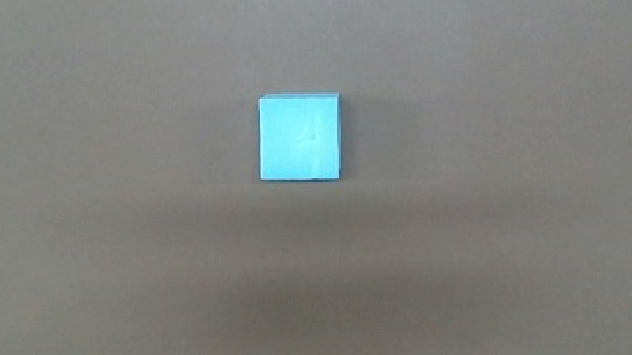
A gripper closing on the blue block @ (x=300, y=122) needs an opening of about 6.0 centimeters.
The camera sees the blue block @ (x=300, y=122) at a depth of 51.2 centimeters.
